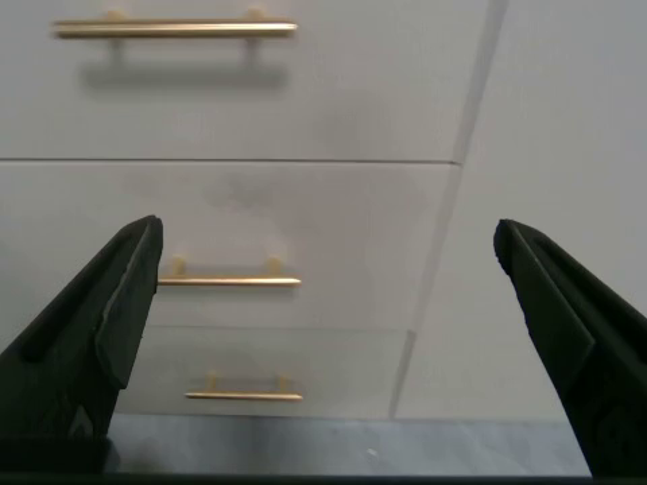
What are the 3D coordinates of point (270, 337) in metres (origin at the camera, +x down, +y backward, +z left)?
(0.103, -0.473, 0.058)

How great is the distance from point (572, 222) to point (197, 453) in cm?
61.8

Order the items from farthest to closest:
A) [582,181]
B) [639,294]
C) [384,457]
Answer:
[384,457]
[639,294]
[582,181]

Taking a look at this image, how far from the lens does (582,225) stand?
0.372 meters

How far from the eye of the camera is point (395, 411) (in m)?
0.602

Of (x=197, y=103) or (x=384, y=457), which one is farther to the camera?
(x=384, y=457)

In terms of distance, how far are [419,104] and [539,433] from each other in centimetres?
65.3

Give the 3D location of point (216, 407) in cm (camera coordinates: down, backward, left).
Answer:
(22.9, -59.7, 14.9)

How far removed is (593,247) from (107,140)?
15.97 inches

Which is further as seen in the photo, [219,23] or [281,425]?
[281,425]

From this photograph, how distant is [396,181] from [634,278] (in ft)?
0.874

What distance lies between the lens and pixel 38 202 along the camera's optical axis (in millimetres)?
338

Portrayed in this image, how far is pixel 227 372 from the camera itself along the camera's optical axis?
0.525 m

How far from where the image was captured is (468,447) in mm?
698

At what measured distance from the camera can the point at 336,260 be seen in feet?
1.281

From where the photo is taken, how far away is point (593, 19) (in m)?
0.255

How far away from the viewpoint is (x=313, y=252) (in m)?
0.383

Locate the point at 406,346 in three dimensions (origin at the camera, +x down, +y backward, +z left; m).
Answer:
(0.116, -0.491, -0.091)

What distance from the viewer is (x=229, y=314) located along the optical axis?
44.2cm

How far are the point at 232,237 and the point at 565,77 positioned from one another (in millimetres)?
264

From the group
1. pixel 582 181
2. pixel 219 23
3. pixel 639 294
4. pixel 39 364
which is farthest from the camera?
pixel 639 294

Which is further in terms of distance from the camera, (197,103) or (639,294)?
(639,294)

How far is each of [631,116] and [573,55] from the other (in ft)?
0.230
